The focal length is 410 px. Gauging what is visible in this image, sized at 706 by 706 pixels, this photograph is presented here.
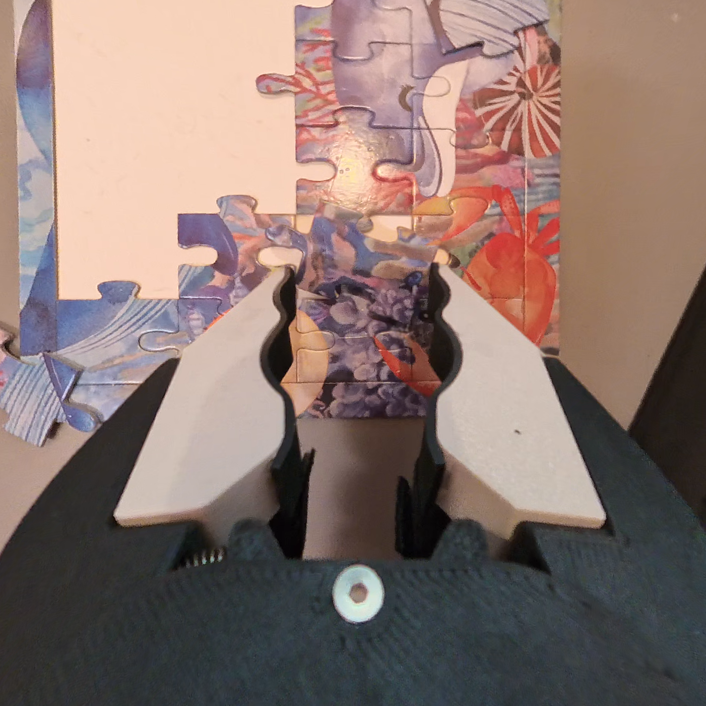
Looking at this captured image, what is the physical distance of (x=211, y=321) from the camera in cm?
16.4

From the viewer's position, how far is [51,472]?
171mm

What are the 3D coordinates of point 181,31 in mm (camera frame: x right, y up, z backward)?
(-68, 128, -149)

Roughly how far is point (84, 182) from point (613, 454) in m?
0.193

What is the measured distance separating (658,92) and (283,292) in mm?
178

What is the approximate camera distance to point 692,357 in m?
0.161

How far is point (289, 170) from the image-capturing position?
6.20 inches

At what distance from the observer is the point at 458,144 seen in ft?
0.515

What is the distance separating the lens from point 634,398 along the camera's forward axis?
17.3 cm

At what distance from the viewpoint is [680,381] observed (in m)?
0.162

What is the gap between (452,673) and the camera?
0.153ft

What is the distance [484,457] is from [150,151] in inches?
6.49

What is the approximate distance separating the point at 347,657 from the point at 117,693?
0.024 m

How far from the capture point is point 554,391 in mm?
83

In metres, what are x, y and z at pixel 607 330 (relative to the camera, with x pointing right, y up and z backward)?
(0.108, 0.010, -0.169)

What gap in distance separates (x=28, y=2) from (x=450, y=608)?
0.236 meters

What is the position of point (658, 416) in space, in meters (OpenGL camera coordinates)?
(0.124, -0.025, -0.166)

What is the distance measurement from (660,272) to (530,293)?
5.7cm
